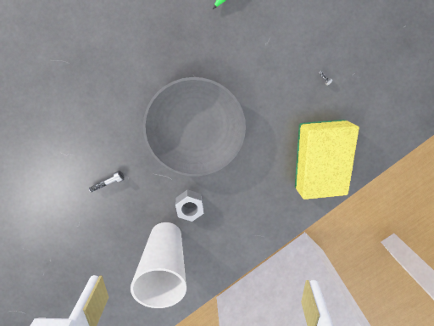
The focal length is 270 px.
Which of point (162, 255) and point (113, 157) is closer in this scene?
point (162, 255)

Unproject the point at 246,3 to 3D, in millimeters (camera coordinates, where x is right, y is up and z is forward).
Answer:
(34, 184, 309)

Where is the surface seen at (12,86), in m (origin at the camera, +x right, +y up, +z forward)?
(-0.249, 0.092, 0.324)

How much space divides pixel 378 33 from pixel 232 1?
18.9cm

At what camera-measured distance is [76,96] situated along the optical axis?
0.335 m

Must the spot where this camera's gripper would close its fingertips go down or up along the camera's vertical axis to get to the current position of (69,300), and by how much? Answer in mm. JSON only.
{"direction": "down", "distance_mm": 184}

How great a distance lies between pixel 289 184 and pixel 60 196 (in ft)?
1.125

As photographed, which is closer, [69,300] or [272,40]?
[272,40]

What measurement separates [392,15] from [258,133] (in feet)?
0.703

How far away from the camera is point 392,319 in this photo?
2.005m

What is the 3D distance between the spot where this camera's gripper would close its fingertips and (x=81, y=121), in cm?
30.2

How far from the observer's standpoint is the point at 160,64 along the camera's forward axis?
12.91 inches

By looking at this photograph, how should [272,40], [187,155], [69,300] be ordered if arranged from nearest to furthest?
1. [272,40]
2. [187,155]
3. [69,300]

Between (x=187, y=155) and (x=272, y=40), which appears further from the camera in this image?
(x=187, y=155)

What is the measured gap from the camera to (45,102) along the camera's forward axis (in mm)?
334

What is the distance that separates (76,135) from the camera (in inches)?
13.97

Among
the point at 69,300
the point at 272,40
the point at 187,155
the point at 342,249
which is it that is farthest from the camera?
the point at 342,249

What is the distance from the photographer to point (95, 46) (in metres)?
0.314

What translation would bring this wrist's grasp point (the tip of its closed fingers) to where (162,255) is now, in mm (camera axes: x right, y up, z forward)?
(-65, -61, 222)

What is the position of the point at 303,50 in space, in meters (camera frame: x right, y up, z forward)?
(0.109, 0.141, 0.335)

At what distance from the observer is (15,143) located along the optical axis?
0.352 metres

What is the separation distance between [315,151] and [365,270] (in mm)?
1802

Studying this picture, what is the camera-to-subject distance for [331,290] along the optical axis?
123.5cm

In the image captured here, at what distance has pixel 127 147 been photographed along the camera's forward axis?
368mm

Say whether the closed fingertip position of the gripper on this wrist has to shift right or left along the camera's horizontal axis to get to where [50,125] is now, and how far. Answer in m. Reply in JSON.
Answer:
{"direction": "left", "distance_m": 0.210}

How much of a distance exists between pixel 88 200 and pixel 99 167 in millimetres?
59

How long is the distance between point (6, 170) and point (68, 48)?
19.2 centimetres
